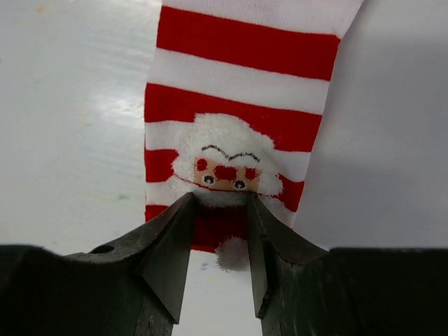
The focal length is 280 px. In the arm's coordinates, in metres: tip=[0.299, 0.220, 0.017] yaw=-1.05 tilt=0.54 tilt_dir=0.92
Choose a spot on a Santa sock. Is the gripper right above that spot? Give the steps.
Santa sock: at (241, 69)
Where the gripper would land: (219, 200)
Offset right in the image ≈ 0.012 m
Offset up in the image ≈ 0.067 m
Image right, in the arm's axes = (cos(yaw), sin(yaw)) = (cos(-1.05), sin(-1.05)) = (0.498, -0.867)
Image up, in the arm's axes = (-sin(yaw), cos(yaw)) = (0.867, 0.498)
Move = offset right * image right + offset up * image up = 0.012 * (0.498, -0.867) + 0.067 * (0.867, 0.498) = (0.064, 0.023) m
Goal = tip + move = (0.299, 0.220) + (0.064, 0.023) = (0.363, 0.243) m
Distance to move = sqrt(0.064^2 + 0.023^2) = 0.068 m
Lined up (within 0.02 m)? 0.068 >= 0.02, so no
